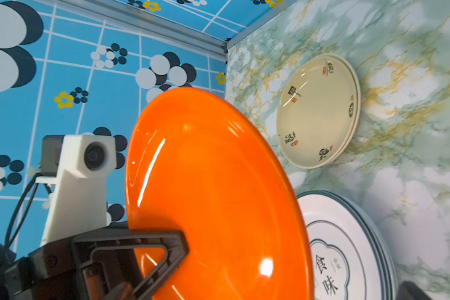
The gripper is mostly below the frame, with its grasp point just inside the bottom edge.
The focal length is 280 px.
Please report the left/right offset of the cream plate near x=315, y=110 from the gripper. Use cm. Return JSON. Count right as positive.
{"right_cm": 8.1}
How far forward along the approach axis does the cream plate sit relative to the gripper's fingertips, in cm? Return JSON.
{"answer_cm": 31.8}
